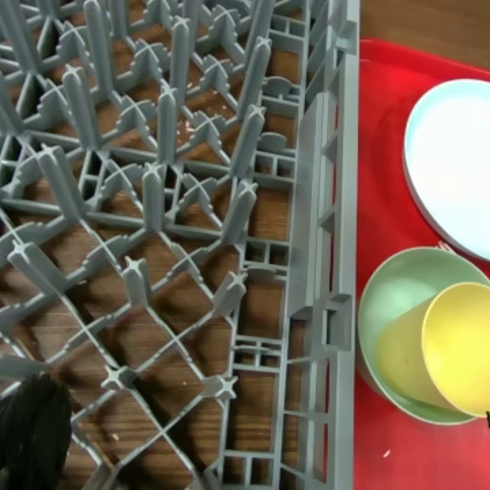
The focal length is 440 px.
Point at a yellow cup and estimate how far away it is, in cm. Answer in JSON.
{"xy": [455, 347], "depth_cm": 30.9}
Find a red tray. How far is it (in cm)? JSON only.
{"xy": [413, 455], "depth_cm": 31.3}
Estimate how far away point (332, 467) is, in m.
0.20
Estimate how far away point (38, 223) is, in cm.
27.9
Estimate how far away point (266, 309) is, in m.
0.32
